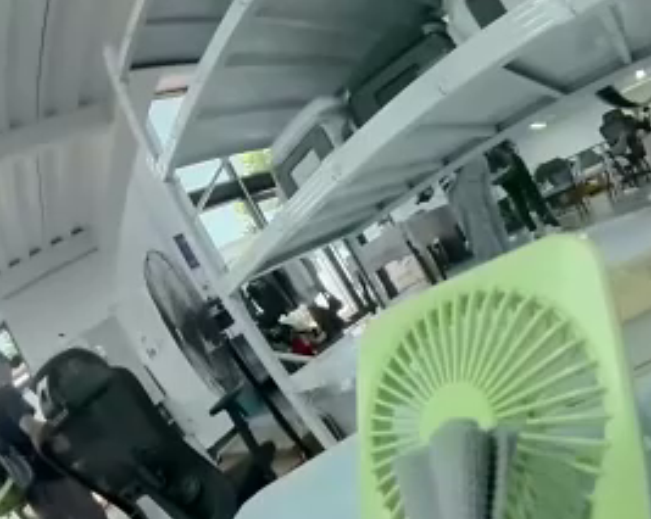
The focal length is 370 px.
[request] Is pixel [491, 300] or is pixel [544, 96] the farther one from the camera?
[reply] pixel [544, 96]
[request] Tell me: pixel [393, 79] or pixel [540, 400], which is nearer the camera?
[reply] pixel [540, 400]
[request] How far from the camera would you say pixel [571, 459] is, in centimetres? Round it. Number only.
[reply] 8
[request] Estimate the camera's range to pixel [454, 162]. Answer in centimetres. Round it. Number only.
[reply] 117
